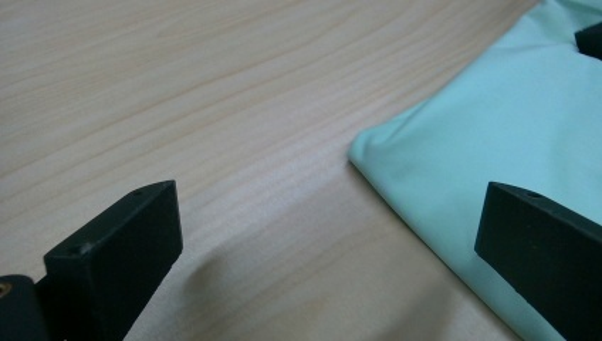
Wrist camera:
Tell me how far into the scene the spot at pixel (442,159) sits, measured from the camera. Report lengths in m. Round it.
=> 0.12 meters
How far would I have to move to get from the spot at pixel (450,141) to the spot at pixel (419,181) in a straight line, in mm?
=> 24 millimeters
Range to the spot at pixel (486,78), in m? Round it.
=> 0.14 meters
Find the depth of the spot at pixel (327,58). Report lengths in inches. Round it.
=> 6 inches
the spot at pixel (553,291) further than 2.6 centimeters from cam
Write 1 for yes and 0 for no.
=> 1
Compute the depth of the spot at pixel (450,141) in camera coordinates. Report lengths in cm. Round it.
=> 13 centimeters
